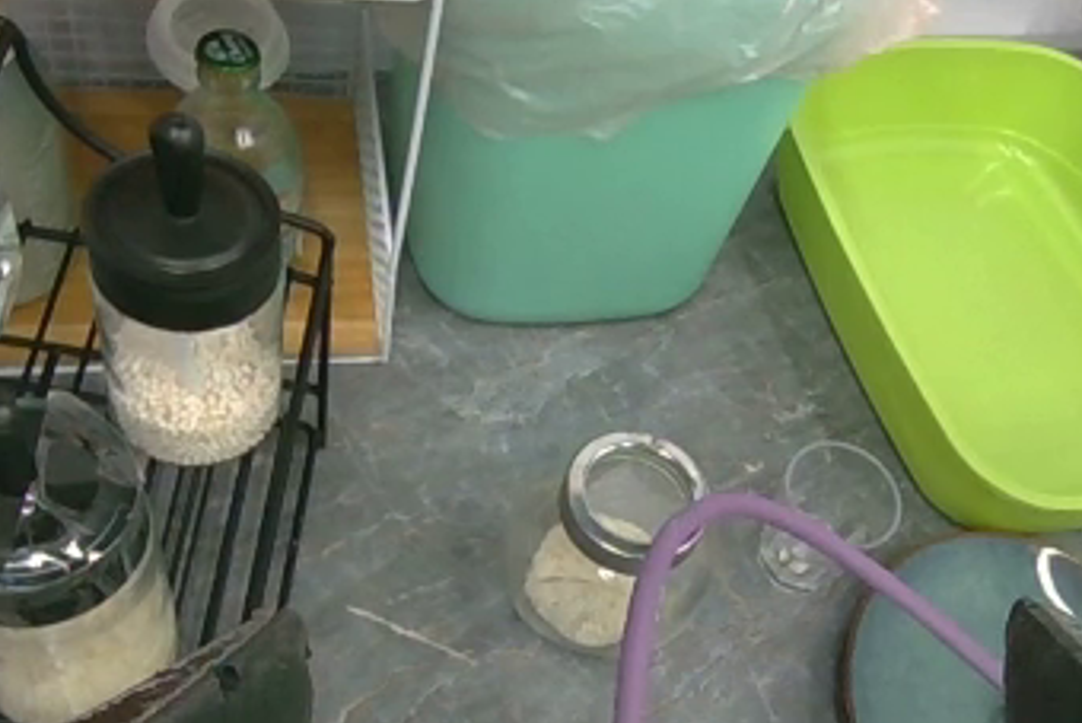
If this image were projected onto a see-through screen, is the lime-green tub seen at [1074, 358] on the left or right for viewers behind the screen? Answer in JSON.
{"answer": "left"}

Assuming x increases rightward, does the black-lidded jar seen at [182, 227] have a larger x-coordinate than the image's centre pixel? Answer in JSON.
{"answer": "no"}

